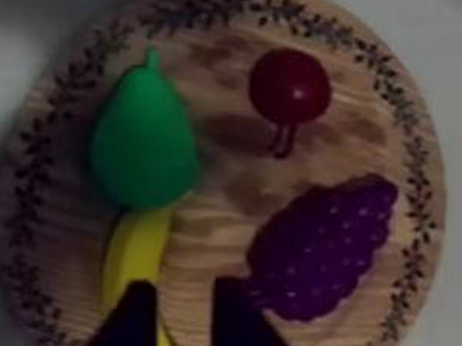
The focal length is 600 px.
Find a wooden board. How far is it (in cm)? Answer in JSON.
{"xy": [214, 19], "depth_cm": 37.2}
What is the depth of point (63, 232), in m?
0.352
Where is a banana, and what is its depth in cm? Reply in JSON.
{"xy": [139, 239], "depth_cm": 33.9}
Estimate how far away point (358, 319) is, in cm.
39.9
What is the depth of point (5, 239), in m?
0.340
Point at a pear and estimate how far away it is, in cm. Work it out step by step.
Pixel: (145, 168)
Endpoints: (112, 91), (170, 201)
Apparent size = √((170 - 112)² + (201 - 91)²) = 124 px
Real size ≈ 7.0 cm
Depth = focal length · real size / apparent size = 600 · 7.0 / 124 = 33.9 cm
